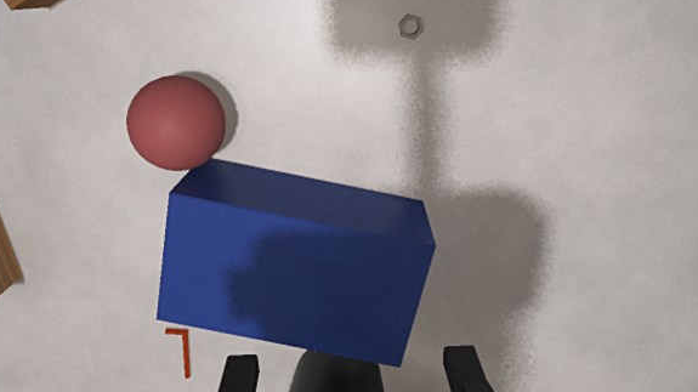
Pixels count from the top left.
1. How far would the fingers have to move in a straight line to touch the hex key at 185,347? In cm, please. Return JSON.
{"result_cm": 16.9}
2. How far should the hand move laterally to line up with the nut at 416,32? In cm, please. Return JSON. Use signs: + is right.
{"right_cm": 3.1}
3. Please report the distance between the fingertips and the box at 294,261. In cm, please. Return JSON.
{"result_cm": 7.0}
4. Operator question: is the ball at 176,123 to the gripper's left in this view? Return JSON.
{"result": true}
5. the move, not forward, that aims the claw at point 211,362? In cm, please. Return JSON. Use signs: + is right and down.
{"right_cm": -7.3, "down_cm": 10.3}
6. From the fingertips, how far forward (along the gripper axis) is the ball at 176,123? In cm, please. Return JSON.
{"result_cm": 7.9}
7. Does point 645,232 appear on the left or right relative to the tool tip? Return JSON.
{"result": "right"}
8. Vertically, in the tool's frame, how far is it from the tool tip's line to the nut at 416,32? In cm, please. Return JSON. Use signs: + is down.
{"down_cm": -8.0}
